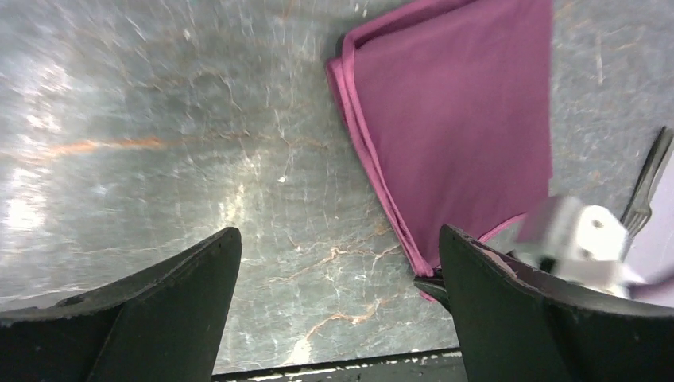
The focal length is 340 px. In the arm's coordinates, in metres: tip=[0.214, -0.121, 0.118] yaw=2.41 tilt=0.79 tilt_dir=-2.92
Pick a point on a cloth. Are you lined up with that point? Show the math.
Cloth: pixel (439, 73)
Spot straight below the gripper: (260, 183)
Error right in the image ≈ 0.159 m
Error up in the image ≈ 0.078 m
Image right, in the arm's axes = (cos(yaw), sin(yaw)) = (cos(2.41), sin(2.41)) = (-0.744, 0.668)
Image up, in the arm's axes = (-sin(yaw), cos(yaw)) = (-0.668, -0.744)
Move = error right × image right + error up × image up = 0.159 × (-0.744, 0.668) + 0.078 × (-0.668, -0.744) = (-0.170, 0.048) m
Goal = tip + move = (0.214, -0.121) + (-0.170, 0.048) = (0.044, -0.073) m
Length of the move = √((-0.170)² + 0.048²) = 0.177 m
Lined up (within 0.02 m)? 0.177 ≥ 0.02, so no
